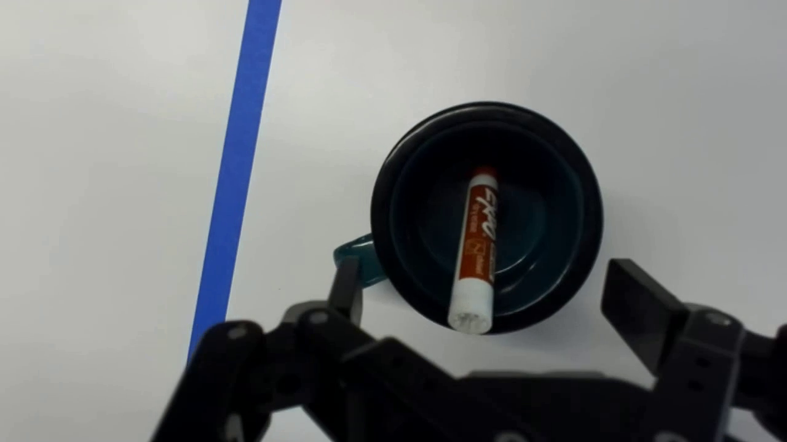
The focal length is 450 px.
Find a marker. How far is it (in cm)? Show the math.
Location: (478, 245)
Opposite edges: (458, 248), (495, 254)
Size in the image = √((495 - 458)² + (254 - 248)²) = 37 px
True size ≈ 1.7 cm
Distance from the camera = focal length · true size / size in the image = 450 · 1.7 / 37 = 20.7 cm
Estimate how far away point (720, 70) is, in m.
0.265
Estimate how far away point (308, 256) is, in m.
0.309
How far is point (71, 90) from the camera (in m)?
0.333
